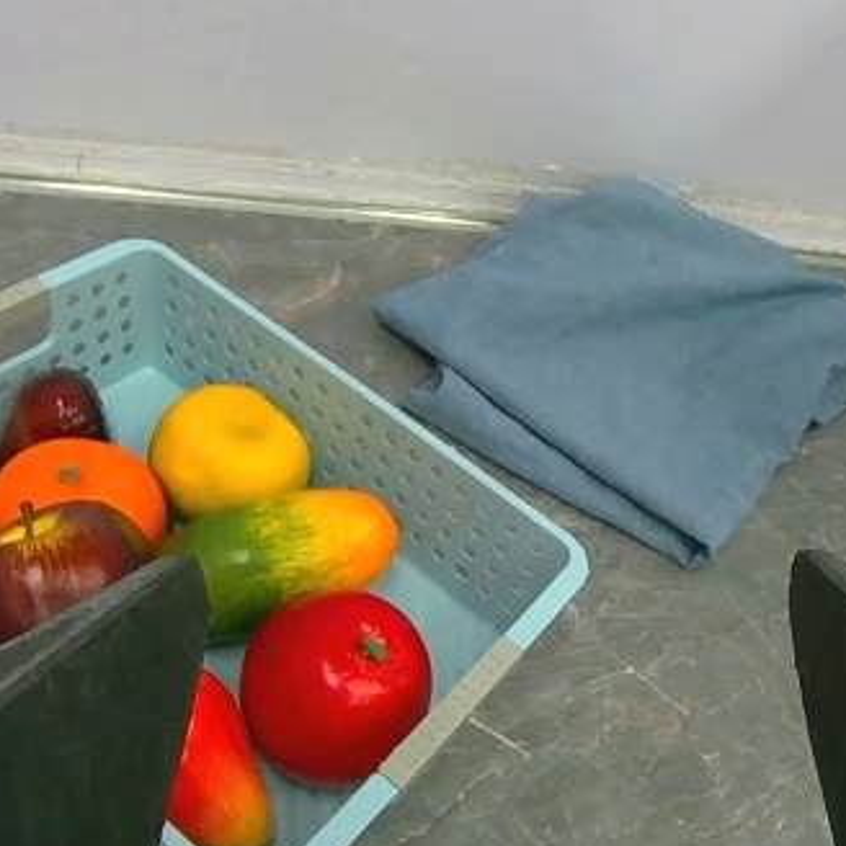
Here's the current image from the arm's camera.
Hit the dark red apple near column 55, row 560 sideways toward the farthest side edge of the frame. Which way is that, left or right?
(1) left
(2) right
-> 2
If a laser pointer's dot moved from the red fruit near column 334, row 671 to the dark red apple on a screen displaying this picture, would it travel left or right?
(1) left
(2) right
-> 1
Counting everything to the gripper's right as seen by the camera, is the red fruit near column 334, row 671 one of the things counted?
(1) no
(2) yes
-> 1
